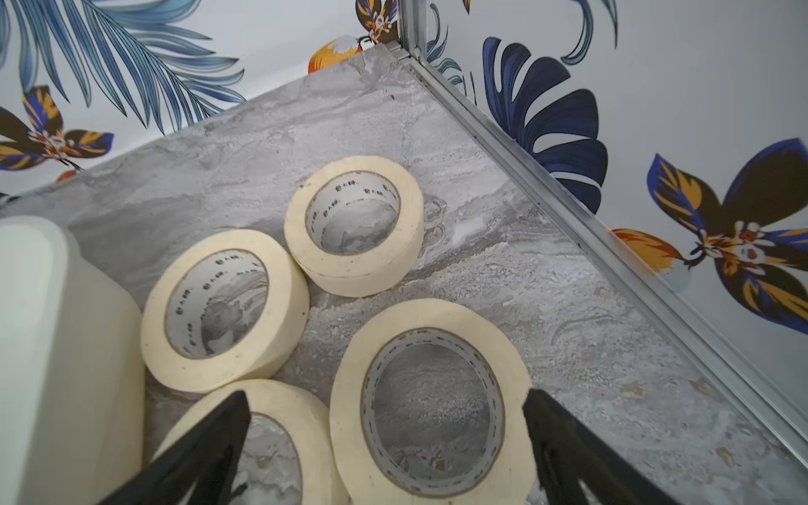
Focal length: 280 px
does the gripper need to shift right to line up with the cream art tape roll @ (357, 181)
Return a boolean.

False

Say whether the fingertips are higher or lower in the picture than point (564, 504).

Higher.

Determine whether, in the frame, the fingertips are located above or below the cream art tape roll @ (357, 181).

Below.

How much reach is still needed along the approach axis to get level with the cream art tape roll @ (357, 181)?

Around 20.2 cm.

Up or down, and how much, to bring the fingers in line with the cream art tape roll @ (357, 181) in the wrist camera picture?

Up: 2.0 cm.

